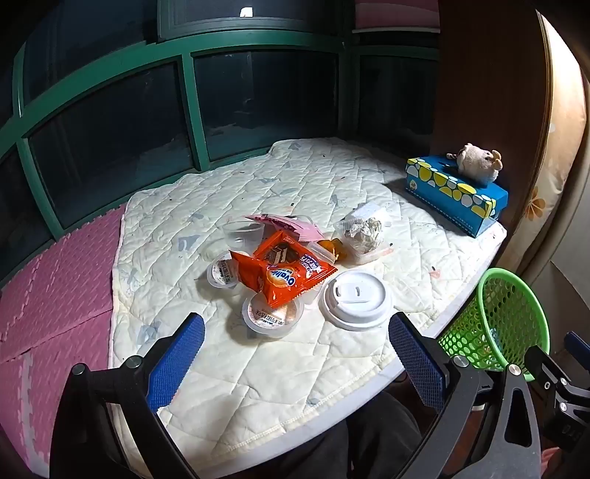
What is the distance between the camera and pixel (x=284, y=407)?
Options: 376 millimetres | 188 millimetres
188 millimetres

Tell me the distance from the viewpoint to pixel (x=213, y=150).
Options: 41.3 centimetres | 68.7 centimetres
68.7 centimetres

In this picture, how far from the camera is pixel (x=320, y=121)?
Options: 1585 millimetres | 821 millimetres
821 millimetres

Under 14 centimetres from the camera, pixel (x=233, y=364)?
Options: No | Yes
No

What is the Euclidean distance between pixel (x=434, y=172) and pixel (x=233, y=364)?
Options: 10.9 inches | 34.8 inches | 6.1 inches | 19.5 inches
19.5 inches

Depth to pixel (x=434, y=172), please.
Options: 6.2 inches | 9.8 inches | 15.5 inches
15.5 inches

